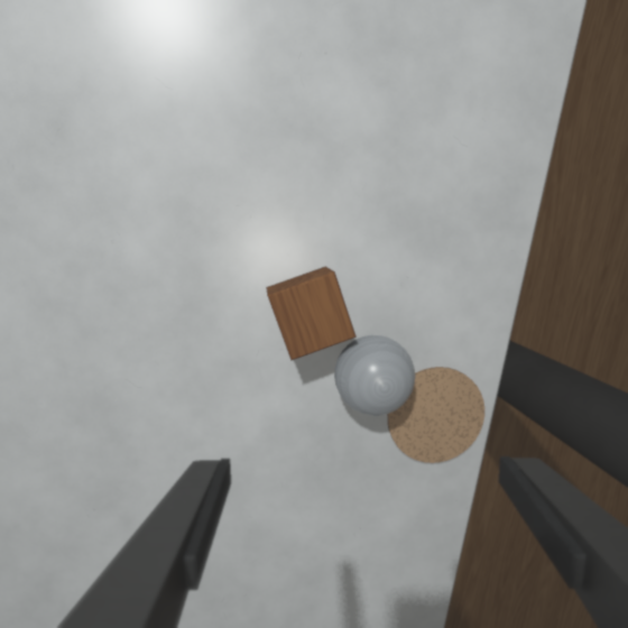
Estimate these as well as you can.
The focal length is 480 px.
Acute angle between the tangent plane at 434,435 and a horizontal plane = 0°
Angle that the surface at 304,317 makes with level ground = 0°
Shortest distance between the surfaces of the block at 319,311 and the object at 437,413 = 2.9 in
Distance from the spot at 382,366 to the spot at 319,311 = 2.4 in
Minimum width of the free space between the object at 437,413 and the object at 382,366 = 0.6 in
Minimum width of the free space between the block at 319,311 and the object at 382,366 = 0.3 in
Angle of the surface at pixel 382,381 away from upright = 81°
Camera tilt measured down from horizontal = 78°
